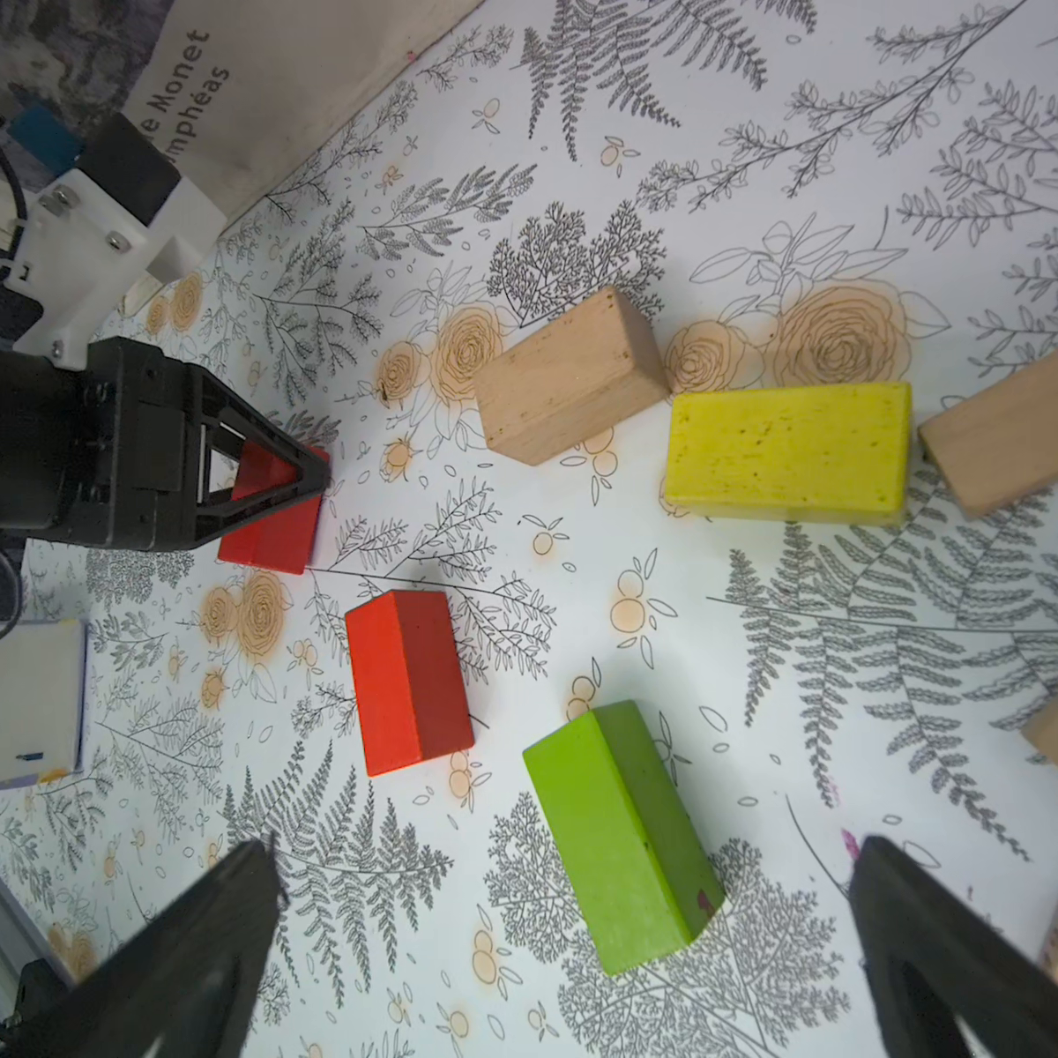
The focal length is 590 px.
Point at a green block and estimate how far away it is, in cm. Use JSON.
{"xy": [644, 879], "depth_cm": 16.1}
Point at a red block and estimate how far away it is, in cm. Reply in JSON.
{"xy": [408, 681], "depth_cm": 21.7}
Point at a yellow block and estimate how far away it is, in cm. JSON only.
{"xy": [802, 453], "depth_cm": 15.3}
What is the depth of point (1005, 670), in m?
0.149
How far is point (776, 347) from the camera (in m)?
0.189
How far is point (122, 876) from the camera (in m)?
0.358
